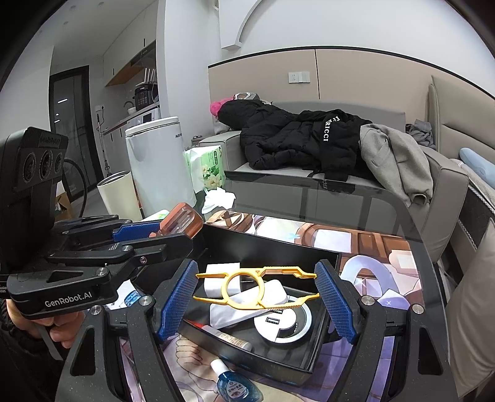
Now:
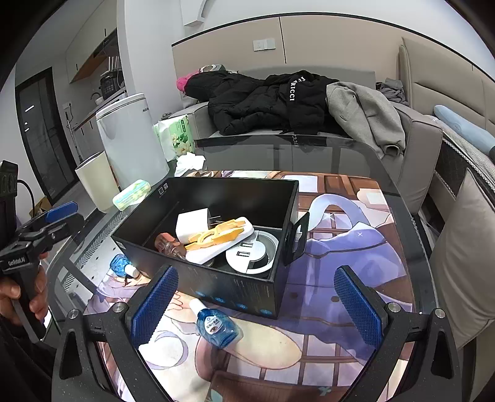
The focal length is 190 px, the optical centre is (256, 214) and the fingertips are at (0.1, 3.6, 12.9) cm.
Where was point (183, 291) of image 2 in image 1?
[205, 348]
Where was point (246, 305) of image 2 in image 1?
[273, 376]
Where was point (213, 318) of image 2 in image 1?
[237, 383]
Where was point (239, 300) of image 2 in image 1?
[266, 372]
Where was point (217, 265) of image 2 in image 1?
[244, 326]
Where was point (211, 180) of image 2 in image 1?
[246, 236]
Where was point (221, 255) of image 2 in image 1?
[249, 320]
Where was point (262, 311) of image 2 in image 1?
[288, 382]
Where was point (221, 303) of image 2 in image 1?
[245, 368]
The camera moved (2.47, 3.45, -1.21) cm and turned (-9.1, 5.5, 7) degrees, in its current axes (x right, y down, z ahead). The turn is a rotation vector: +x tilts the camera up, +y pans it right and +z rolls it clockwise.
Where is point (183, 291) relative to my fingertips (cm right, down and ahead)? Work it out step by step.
In image 1: (205, 348)
Lens distortion: too large to triangulate
Depth ≈ 17.8 cm
Right of the camera ≈ -7.6 cm
Down from the camera ≈ 8.1 cm
Offset = (right, down, depth) - fingertips = (-7.6, 8.1, 17.8) - (0.1, 3.6, 12.9) = (-7.7, 4.5, 4.9) cm
Between the fingers? no
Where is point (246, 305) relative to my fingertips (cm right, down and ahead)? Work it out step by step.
In image 1: (273, 376)
Lens distortion: too large to triangulate
Depth ≈ 14.4 cm
Right of the camera ≈ -0.8 cm
Down from the camera ≈ 7.5 cm
Offset = (right, down, depth) - fingertips = (-0.8, 7.5, 14.4) - (0.1, 3.6, 12.9) = (-0.9, 3.9, 1.5) cm
Between the fingers? no
